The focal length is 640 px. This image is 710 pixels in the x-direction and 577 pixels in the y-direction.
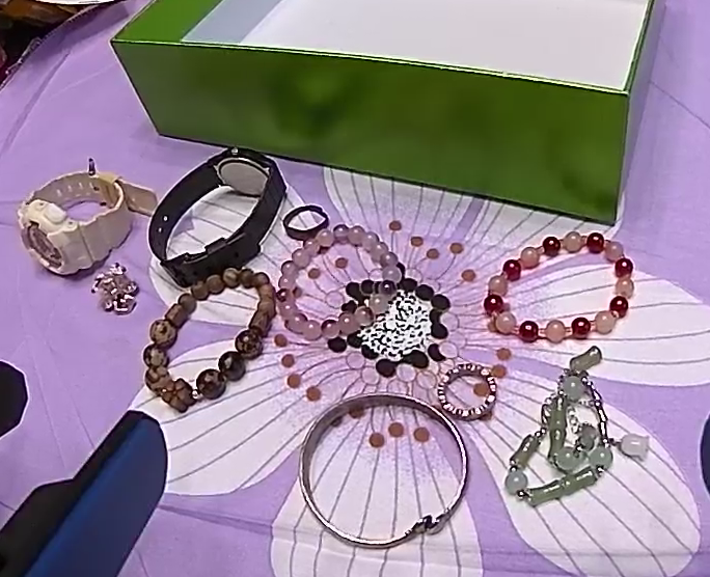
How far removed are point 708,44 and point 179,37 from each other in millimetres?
328

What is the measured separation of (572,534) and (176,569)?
0.146m

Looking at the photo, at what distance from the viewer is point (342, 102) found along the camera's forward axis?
27.9cm

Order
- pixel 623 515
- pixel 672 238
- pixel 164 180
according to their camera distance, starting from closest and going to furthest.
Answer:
1. pixel 623 515
2. pixel 672 238
3. pixel 164 180

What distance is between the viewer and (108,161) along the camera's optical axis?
1.238ft

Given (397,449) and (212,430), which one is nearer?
(397,449)

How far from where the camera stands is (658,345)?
0.753ft

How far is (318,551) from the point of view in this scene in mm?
216

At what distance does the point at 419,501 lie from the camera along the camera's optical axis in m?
0.220

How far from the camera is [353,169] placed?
318 mm

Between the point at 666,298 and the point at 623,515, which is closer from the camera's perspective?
the point at 623,515

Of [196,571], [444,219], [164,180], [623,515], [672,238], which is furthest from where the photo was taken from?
[164,180]

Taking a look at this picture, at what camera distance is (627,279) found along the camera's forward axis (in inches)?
9.63

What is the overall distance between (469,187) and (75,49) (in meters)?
0.387

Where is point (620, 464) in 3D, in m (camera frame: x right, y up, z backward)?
(0.093, -0.065, -0.208)

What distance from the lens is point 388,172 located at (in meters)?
0.307

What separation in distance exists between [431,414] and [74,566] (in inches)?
6.73

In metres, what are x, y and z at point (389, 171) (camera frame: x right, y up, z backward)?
(0.017, 0.057, -0.307)

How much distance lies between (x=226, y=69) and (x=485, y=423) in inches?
8.04

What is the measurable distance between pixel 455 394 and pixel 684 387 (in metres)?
0.088

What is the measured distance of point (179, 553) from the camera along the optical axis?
0.226 meters

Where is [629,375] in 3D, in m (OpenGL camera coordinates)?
(0.103, -0.035, -0.226)
